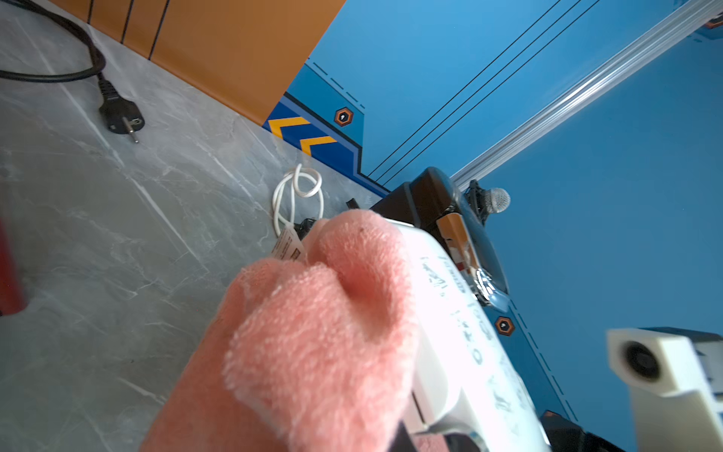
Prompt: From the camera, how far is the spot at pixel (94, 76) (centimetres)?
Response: 31.9 centimetres

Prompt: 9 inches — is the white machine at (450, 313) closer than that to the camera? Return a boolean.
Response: True

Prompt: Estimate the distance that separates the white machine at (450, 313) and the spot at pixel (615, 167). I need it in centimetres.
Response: 74.6 centimetres

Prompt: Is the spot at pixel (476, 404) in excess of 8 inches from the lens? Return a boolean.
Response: False

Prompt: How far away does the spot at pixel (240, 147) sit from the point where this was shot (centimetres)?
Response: 44.8 centimetres

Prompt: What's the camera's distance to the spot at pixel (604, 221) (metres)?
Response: 0.582 metres

